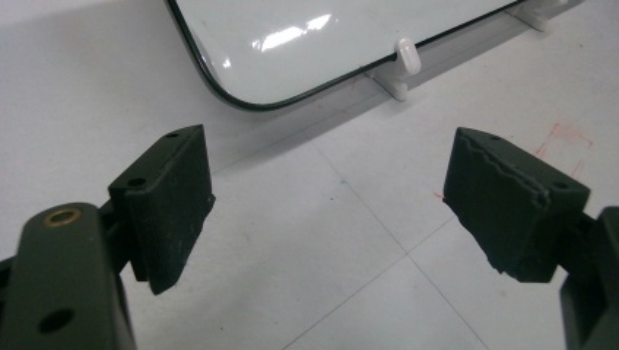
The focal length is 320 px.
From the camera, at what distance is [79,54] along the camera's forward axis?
0.21 m

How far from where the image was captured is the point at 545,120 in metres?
0.21

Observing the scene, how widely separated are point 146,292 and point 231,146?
3.37 inches

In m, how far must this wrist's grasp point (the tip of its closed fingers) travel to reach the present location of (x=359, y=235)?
0.07

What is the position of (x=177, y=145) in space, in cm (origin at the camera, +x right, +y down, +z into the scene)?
(-3.7, -0.9, 9.0)

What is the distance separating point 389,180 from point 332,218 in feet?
0.14

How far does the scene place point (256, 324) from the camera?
13.5 centimetres

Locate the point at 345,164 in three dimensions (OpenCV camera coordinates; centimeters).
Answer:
(2.0, -0.6, 18.3)

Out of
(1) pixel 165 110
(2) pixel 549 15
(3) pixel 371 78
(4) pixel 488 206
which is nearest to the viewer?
(4) pixel 488 206

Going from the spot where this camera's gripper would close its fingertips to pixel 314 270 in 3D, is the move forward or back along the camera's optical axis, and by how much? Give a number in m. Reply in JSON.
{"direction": "forward", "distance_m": 0.041}

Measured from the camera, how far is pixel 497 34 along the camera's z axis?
10.49 inches

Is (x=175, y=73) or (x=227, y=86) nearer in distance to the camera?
(x=227, y=86)

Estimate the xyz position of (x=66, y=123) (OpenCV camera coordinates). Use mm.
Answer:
(-141, -30, 183)

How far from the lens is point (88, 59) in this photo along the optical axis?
0.698 ft

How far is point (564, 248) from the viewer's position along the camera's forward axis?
71 millimetres

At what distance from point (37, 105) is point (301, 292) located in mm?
190

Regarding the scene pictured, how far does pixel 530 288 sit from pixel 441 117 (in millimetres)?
110

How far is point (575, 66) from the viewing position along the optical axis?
25.1cm

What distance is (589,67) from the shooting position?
25.1cm

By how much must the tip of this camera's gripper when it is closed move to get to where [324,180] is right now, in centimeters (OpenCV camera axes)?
(0.4, 0.7, 6.8)

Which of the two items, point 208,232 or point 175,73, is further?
point 175,73

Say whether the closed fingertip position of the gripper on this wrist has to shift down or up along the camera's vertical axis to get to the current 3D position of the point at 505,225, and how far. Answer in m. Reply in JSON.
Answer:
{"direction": "down", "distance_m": 0.017}

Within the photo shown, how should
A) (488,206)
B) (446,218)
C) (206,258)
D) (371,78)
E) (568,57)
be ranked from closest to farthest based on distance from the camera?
(488,206), (206,258), (446,218), (371,78), (568,57)

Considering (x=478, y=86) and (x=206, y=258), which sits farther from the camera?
(x=478, y=86)

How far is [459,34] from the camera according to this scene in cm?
26.1

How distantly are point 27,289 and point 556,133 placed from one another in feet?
0.88

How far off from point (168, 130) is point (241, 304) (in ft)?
0.36
